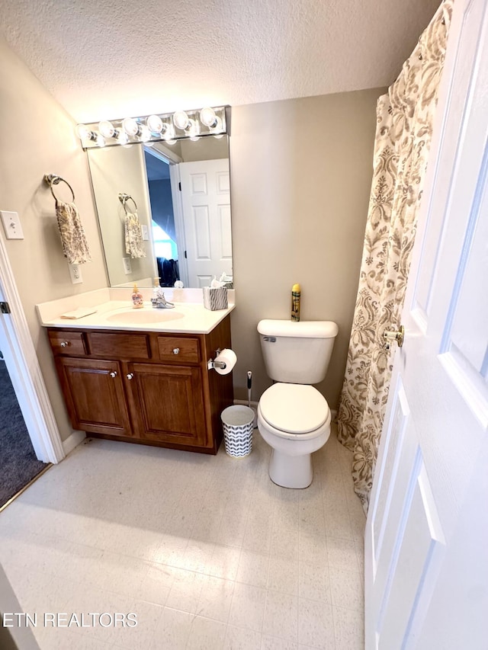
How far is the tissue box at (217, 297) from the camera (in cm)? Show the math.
Edge pixels: (203, 299), (228, 299)
True size ≈ 15.2 cm
Size in pixels = 228 - 203 = 25 px
Focal length ≈ 270 px
Depth = focal length · true size / size in pixels = 270 · 15.2 / 25 = 164.2 cm
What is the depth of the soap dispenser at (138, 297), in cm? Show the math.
Edge pixels: (134, 284), (139, 308)
True size ≈ 16.4 cm
Size in pixels = √((139 - 134)² + (308 - 284)²) = 25 px
Depth = focal length · true size / size in pixels = 270 · 16.4 / 25 = 177.1 cm
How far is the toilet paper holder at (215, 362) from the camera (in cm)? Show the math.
Edge pixels: (220, 349), (220, 368)
True size ≈ 11.0 cm
Size in pixels = 368 - 349 = 19 px
Depth = focal length · true size / size in pixels = 270 · 11.0 / 19 = 156.3 cm
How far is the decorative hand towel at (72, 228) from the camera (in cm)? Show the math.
Edge pixels: (64, 202), (79, 264)
True size ≈ 36.5 cm
Size in pixels = √((79 - 64)² + (264 - 202)²) = 64 px
Depth = focal length · true size / size in pixels = 270 · 36.5 / 64 = 154.0 cm
